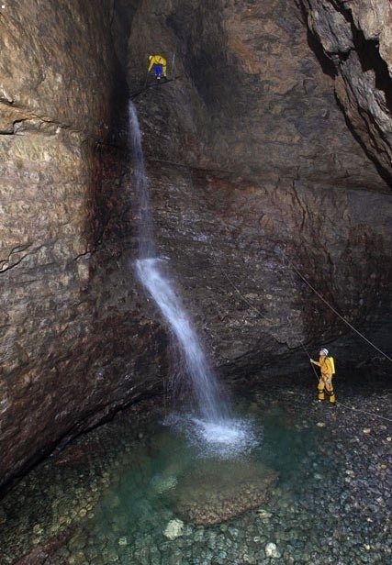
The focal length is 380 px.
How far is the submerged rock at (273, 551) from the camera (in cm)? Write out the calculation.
Edges: (272, 542), (272, 558)
Actual size ≈ 25.6 cm
Size in pixels = 558 - 542 = 16 px
Depth = focal length · actual size / size in pixels = 380 · 25.6 / 16 = 608.0 cm
